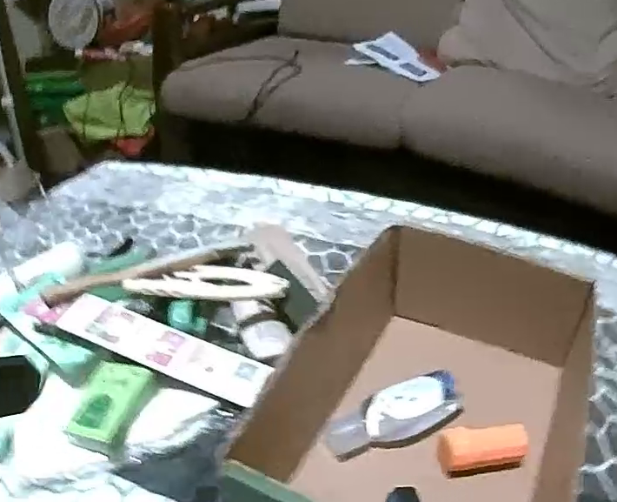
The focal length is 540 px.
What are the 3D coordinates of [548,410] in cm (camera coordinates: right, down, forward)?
(18.5, 11.4, 36.9)

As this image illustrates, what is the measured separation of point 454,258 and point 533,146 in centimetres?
67.8

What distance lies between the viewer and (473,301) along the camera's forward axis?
1.376ft

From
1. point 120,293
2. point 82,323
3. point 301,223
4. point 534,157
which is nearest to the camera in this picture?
point 82,323

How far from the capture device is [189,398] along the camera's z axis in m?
0.350

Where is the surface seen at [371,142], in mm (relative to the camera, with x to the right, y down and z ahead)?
(130, -230, 1107)

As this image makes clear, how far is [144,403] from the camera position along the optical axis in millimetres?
347

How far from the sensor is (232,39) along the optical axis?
151.8 cm

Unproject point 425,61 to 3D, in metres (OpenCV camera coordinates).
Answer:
(0.306, -0.519, 1.363)

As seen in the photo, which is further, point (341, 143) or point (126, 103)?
point (126, 103)

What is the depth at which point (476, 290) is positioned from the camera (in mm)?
413

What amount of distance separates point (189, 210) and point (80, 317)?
0.280 m

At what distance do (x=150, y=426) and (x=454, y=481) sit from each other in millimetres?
207

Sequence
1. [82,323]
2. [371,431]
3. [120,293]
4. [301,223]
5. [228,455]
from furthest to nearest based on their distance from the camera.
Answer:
[301,223] → [120,293] → [82,323] → [371,431] → [228,455]

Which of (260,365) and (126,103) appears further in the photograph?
(126,103)

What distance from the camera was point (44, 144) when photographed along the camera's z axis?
166.5cm

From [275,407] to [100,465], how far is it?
137 mm

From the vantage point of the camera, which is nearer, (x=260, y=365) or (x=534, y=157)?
(x=260, y=365)

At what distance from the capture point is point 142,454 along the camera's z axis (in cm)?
32.9

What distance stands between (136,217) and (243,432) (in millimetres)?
429

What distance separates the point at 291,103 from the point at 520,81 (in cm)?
56.7

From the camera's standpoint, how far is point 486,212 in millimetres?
1078

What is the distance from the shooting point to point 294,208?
0.632m
